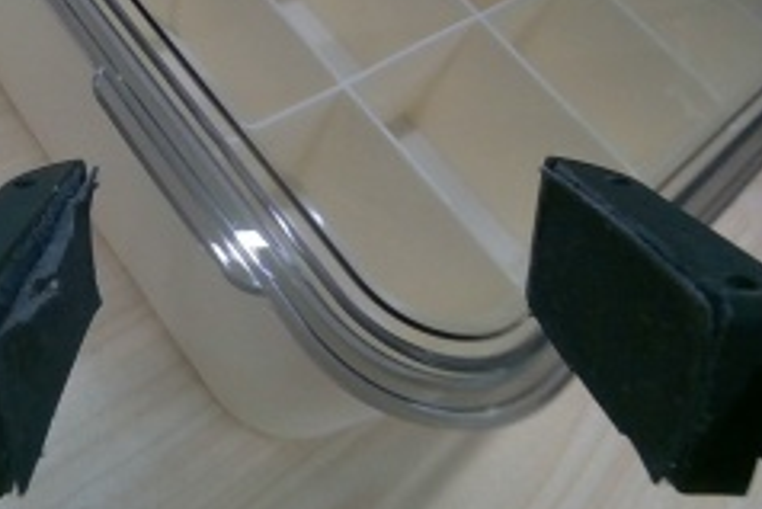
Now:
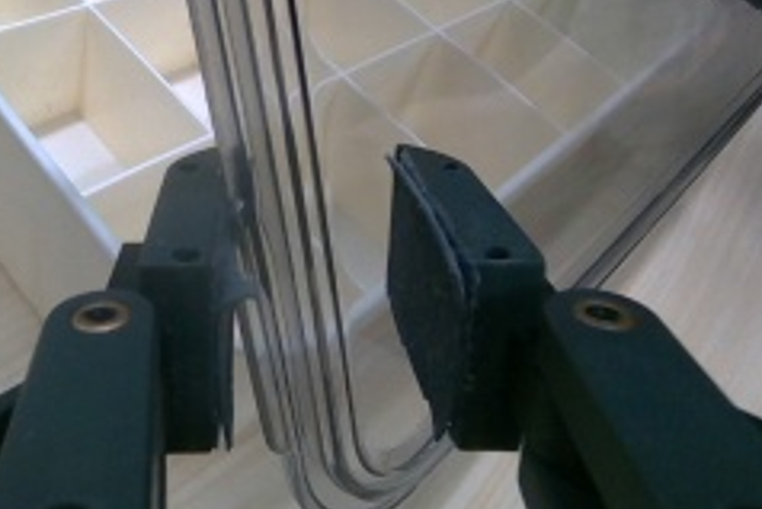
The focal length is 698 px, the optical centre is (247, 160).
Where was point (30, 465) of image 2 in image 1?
on the gripper
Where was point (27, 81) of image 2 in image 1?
hidden
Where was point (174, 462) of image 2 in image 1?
[280, 447]
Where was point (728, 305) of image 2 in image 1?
out of view
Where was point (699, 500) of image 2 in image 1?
on the gripper
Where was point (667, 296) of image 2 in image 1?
out of view
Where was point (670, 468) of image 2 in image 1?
on the gripper
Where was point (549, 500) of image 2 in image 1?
on the gripper
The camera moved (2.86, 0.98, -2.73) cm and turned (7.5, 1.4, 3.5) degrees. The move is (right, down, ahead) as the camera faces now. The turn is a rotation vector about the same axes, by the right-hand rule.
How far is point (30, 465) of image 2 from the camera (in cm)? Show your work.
Same point in image 1: it moves with the camera, so can't triangulate
Depth by eye ≈ 5.3 cm
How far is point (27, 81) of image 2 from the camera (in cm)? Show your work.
Same point in image 1: hidden, so can't triangulate
Depth by eye ≈ 22.3 cm
